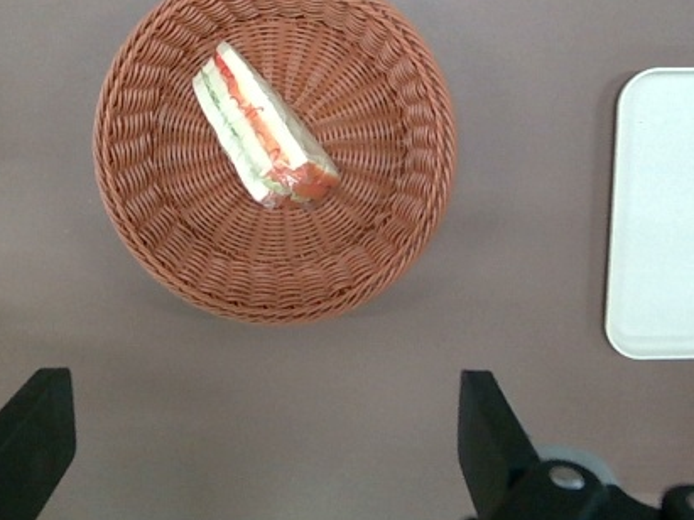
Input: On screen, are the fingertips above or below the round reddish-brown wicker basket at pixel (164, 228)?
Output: below
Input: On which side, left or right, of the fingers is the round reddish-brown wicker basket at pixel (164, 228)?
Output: left
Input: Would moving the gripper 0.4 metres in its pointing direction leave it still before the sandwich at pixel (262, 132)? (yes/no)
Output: no
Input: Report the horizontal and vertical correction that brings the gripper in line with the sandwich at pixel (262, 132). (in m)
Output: left by 0.028 metres, then up by 0.026 metres
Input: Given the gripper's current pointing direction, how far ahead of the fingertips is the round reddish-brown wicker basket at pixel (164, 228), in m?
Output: 0.401 metres
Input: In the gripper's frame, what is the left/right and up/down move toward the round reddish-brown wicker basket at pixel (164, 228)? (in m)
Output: left by 0.121 metres, then down by 0.066 metres
